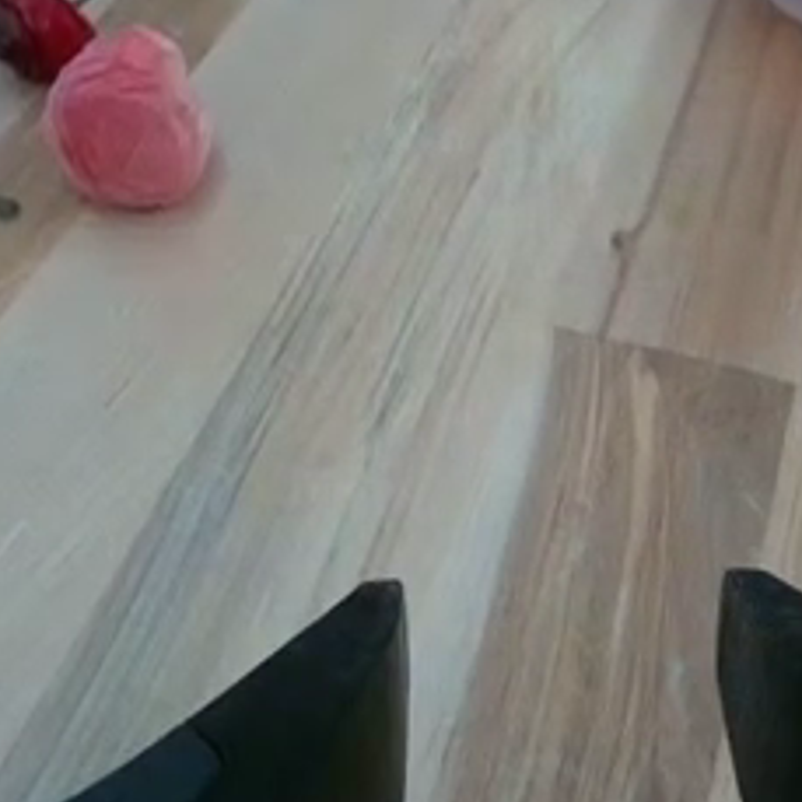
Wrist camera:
Edge to edge, the pink ball at pixel 127,120 spans 0.026 meters.
